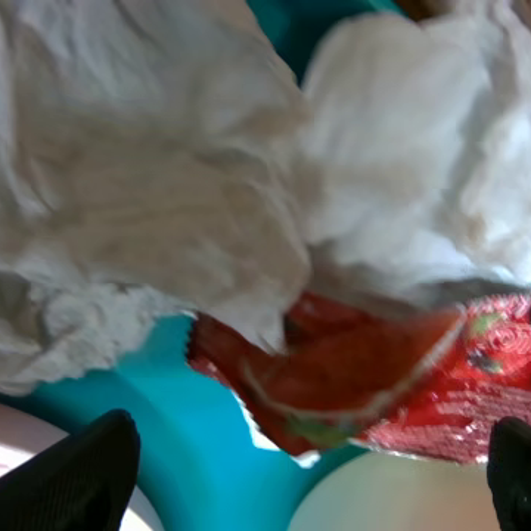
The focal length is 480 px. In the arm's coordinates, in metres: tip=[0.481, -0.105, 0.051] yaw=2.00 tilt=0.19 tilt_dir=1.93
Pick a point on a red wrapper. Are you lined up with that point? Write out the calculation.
Red wrapper: at (391, 385)
Going straight down, the gripper lands at: (300, 395)
Gap right in the picture ≈ 0.022 m
Gap up in the picture ≈ -0.002 m
Picture right, in the arm's axes = (cos(yaw), sin(yaw)) = (cos(2.00), sin(2.00)) = (-0.416, 0.909)
Picture up, in the arm's axes = (-sin(yaw), cos(yaw)) = (-0.909, -0.416)
Move = gap right × picture right + gap up × picture up = 0.022 × (-0.416, 0.909) + (-0.002) × (-0.909, -0.416) = (-0.007, 0.021) m
Goal = tip + move = (0.481, -0.105) + (-0.007, 0.021) = (0.474, -0.084) m
Length of the move = √((-0.007)² + 0.021²) = 0.022 m
Lined up (within 0.02 m)? 0.022 ≥ 0.02, so no
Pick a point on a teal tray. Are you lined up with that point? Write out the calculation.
Teal tray: at (220, 486)
Going straight down, the gripper lands at: (300, 395)
Gap right in the picture ≈ -0.022 m
Gap up in the picture ≈ -0.075 m
Picture right, in the arm's axes = (cos(yaw), sin(yaw)) = (cos(2.00), sin(2.00)) = (-0.416, 0.909)
Picture up, in the arm's axes = (-sin(yaw), cos(yaw)) = (-0.909, -0.416)
Move = gap right × picture right + gap up × picture up = -0.022 × (-0.416, 0.909) + (-0.075) × (-0.909, -0.416) = (0.077, 0.011) m
Goal = tip + move = (0.481, -0.105) + (0.077, 0.011) = (0.558, -0.094) m
Length of the move = √(0.077² + 0.011²) = 0.078 m
Lined up (within 0.02 m)? 0.078 ≥ 0.02, so no
